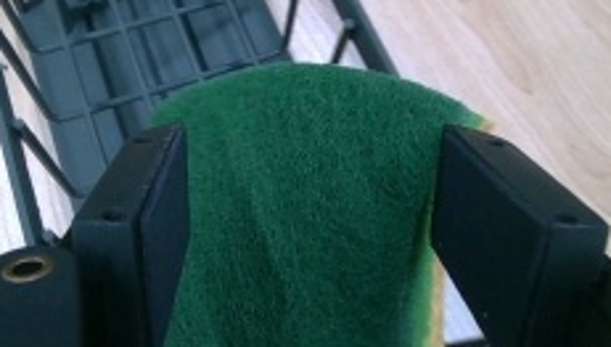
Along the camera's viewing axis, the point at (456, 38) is 10.6 inches out.
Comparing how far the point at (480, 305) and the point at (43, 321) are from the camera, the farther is the point at (480, 305).
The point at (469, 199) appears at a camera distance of 3.6 inches.
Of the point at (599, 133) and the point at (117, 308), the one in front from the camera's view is the point at (117, 308).
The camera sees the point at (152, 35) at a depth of 8.6 inches.
